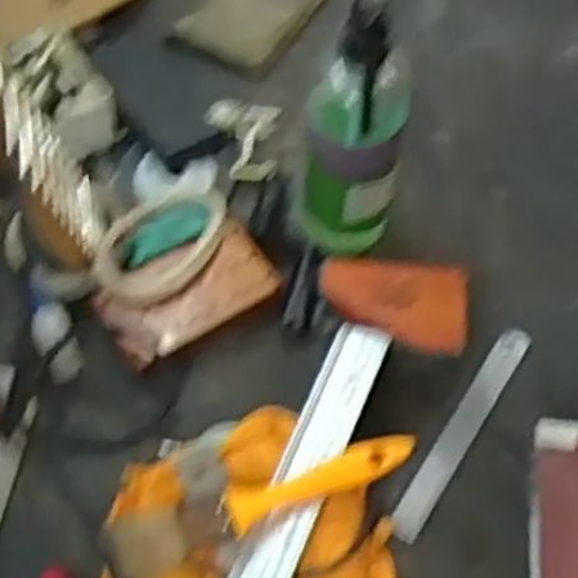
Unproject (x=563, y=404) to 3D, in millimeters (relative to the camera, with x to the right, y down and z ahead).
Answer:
(191, 82, 634)

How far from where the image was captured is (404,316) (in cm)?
59.3

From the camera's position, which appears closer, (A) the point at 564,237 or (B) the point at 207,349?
(B) the point at 207,349

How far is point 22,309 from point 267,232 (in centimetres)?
19.3

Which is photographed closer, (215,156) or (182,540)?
(182,540)

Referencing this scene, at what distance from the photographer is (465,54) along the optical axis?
30.91 inches

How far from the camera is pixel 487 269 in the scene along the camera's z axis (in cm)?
66.5

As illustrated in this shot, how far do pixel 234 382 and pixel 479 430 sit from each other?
17.4cm

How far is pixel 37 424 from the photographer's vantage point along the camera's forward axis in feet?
1.976

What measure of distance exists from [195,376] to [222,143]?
0.211 meters

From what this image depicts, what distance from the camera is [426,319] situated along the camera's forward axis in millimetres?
591

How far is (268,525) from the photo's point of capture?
1.711ft

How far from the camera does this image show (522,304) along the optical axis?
0.661 metres

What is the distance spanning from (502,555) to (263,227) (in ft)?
0.940

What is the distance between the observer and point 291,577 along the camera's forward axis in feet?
1.705

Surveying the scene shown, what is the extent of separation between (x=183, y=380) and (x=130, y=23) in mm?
361

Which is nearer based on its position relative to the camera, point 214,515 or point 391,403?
point 214,515

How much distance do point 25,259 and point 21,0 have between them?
274 mm

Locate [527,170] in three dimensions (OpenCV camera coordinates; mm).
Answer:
(185, -91, 719)

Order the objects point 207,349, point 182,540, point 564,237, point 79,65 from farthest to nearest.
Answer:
point 79,65 → point 564,237 → point 207,349 → point 182,540

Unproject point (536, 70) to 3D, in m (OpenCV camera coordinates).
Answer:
(0.210, -0.186, 0.794)

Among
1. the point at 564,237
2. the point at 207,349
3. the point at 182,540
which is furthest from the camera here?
the point at 564,237

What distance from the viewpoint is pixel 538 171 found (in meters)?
0.722
